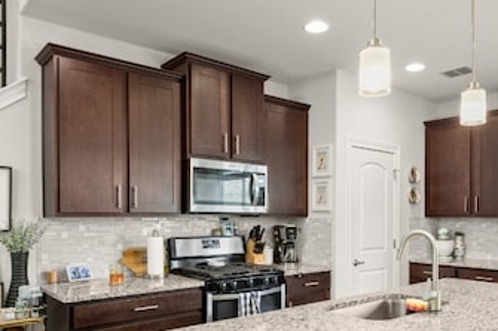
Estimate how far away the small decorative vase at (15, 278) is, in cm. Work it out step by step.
Edges: (18, 250), (13, 307)
Real size ≈ 36.3 cm
Size in the image = √((18 − 13)² + (307 − 250)²) = 57 px
Focal length ≈ 450 px
Depth = focal length × real size / size in the image = 450 × 36.3 / 57 = 286.6 cm
